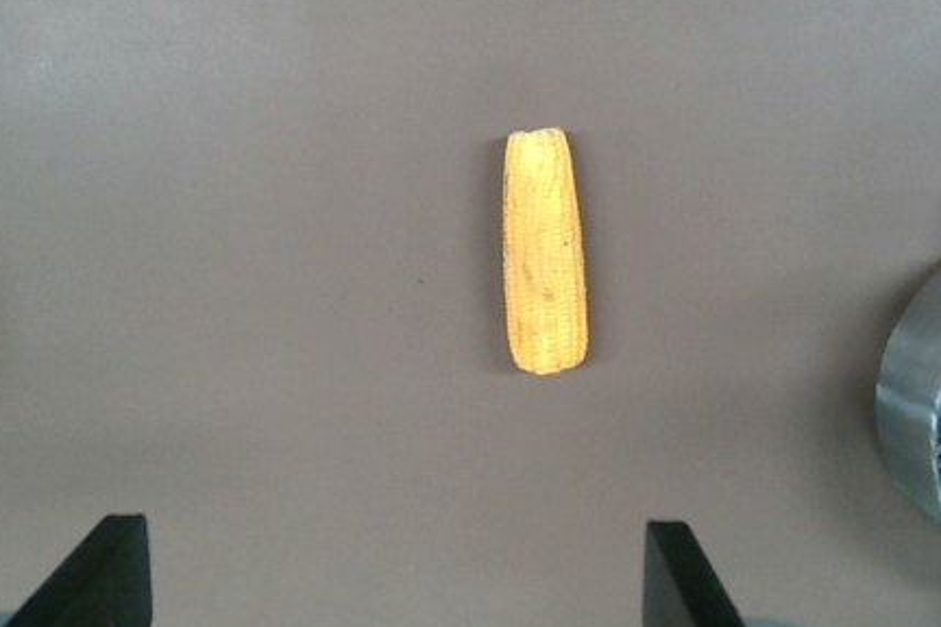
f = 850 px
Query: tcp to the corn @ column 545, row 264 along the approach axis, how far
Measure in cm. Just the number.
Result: 35.7
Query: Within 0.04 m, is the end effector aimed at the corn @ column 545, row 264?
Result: Nope.
